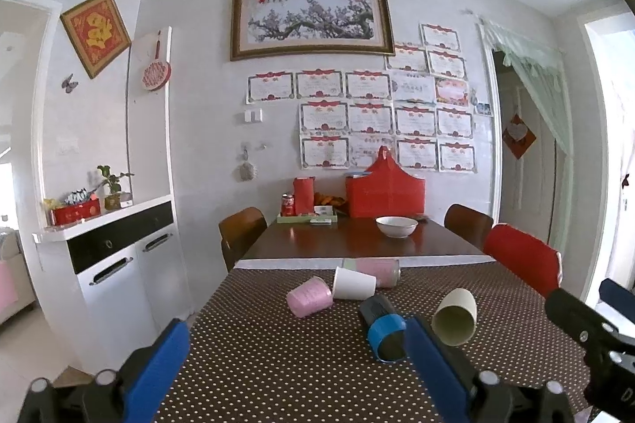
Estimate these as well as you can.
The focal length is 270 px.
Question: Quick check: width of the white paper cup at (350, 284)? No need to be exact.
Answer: 0.06 m

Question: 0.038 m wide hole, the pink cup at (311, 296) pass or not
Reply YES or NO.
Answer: NO

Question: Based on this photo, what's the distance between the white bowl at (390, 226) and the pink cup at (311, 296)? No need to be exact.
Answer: 0.61 m

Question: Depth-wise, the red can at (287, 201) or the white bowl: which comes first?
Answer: the white bowl

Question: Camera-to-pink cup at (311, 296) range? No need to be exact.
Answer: 0.51 m

